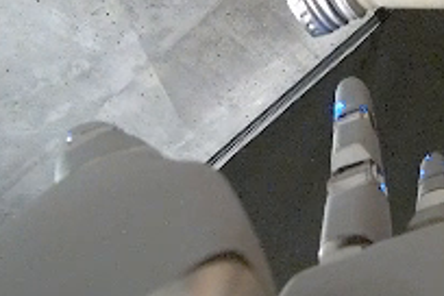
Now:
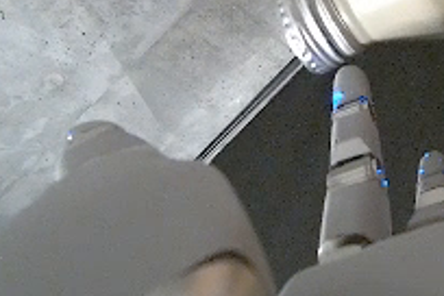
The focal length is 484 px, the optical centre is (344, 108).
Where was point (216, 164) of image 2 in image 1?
[228, 165]
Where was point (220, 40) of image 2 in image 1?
[247, 40]
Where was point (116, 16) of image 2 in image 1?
[146, 7]
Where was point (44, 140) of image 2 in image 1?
[66, 124]
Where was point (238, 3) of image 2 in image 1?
[266, 4]
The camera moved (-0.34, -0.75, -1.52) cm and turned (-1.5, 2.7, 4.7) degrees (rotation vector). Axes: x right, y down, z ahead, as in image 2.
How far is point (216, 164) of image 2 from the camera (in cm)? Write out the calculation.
In image 1: (228, 165)
Lens distortion: small, but non-square pixels can throw off triangulation
Depth by eye ≈ 106.6 cm
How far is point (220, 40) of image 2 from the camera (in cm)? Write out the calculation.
In image 1: (247, 40)
Lens distortion: small, but non-square pixels can throw off triangulation
Depth by eye ≈ 100.2 cm
